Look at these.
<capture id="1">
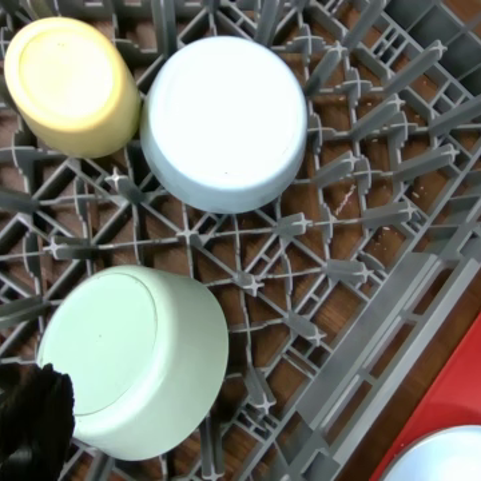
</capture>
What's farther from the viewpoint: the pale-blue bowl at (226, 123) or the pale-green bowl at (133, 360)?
the pale-blue bowl
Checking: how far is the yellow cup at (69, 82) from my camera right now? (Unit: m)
0.220 meters
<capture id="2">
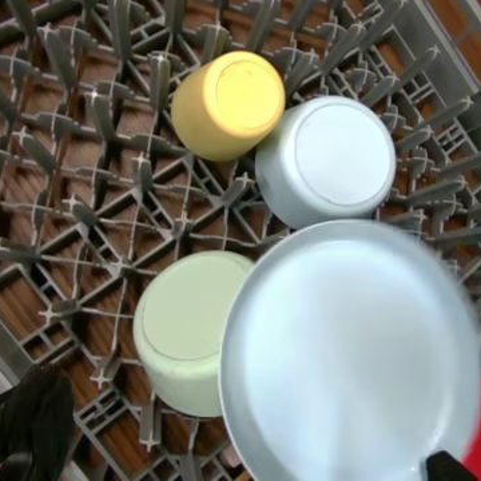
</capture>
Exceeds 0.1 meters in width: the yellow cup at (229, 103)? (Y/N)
N
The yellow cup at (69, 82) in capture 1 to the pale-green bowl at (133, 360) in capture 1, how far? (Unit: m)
0.148 meters
